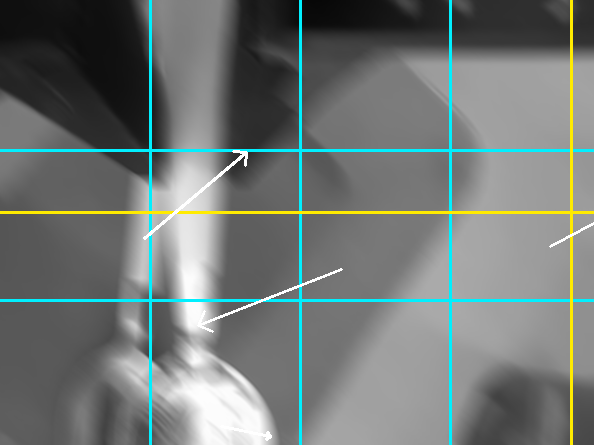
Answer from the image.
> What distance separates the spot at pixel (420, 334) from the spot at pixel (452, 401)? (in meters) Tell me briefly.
I'd say 0.038 metres.
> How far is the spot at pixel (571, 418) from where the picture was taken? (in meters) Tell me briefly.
Estimated at 0.239 metres.
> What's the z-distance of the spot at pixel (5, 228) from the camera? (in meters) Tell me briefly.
Approximately 0.171 metres.
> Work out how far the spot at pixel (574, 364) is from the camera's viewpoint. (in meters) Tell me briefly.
Estimated at 0.278 metres.
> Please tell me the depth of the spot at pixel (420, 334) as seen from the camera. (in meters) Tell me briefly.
0.242 metres or so.
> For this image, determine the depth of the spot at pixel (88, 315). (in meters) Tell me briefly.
The spot at pixel (88, 315) sits about 0.181 metres away.
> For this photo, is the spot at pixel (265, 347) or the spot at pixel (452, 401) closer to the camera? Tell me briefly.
Going with the spot at pixel (265, 347).
